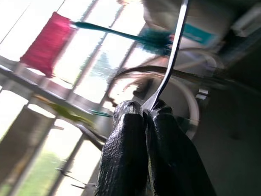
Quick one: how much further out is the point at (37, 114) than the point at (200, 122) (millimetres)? From the camera, the point at (37, 114) is more distant than the point at (200, 122) by 99 mm.
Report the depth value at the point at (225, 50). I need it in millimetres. In this image, the depth of the point at (225, 50) is roughly 428 mm.
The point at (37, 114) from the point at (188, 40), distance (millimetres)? The Euclidean distance from the point at (37, 114) to the point at (188, 40) measures 508 mm.
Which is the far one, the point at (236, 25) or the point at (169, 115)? Of the pair the point at (236, 25) and the point at (169, 115), the one farther out is the point at (236, 25).
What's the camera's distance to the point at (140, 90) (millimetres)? From where the picture was taken, the point at (140, 90) is about 557 mm away.
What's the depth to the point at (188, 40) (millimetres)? The estimated depth of the point at (188, 40) from the camera is 498 mm.
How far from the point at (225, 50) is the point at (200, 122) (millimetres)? The direct distance between the point at (200, 122) and the point at (225, 50) works out to 192 mm.
